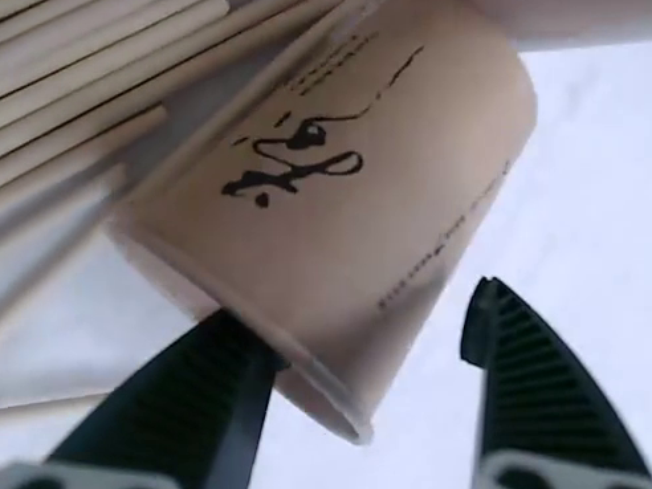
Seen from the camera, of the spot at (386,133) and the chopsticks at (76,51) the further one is the chopsticks at (76,51).
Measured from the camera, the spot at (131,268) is 160 millimeters away.
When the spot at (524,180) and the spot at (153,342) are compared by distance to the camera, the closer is the spot at (153,342).
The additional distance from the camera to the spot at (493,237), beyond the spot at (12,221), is 51 millimeters.
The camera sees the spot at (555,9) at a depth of 122 millimeters.
